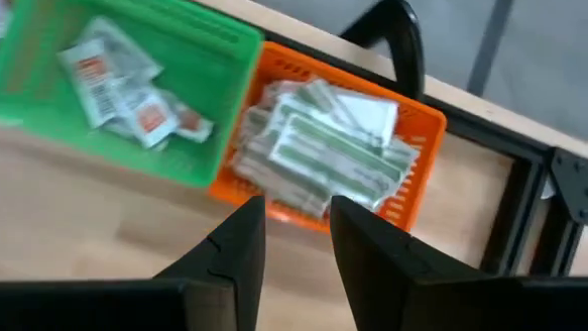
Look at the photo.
Give the depth of the orange basket at pixel (283, 65) relative to the camera. Tell me briefly.

Estimated at 24.0 cm.

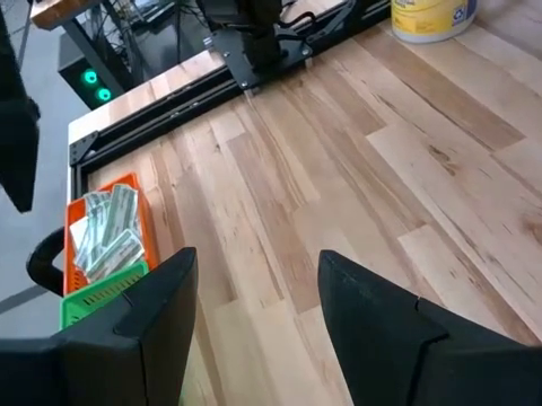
Give the depth of the orange basket at pixel (76, 281) relative to the camera. Tell me briefly.

Estimated at 44.0 cm.

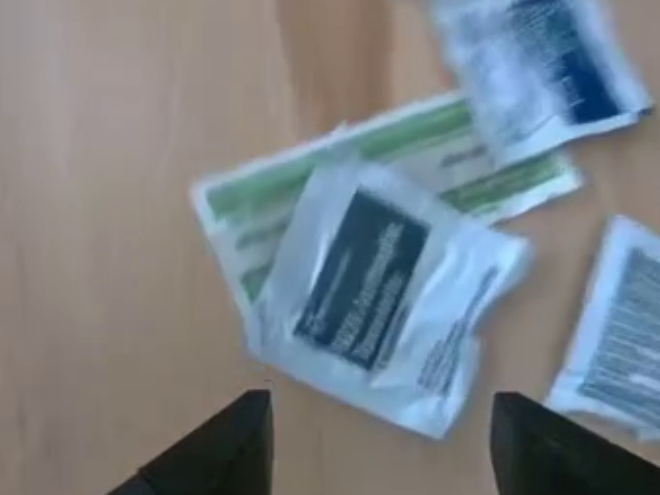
Give the depth of the alcohol pad packet at pixel (533, 53) relative to the camera. Tell me briefly.

Estimated at 15.8 cm.

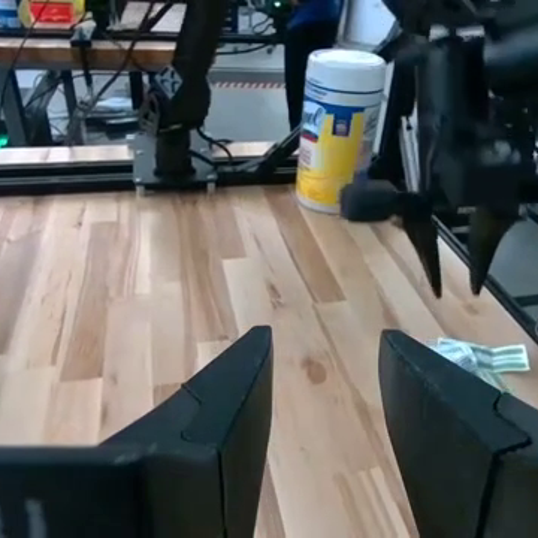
Give the depth of the green-striped bandage packet at pixel (486, 360) relative to the camera. Tell me briefly.

Estimated at 49.5 cm.

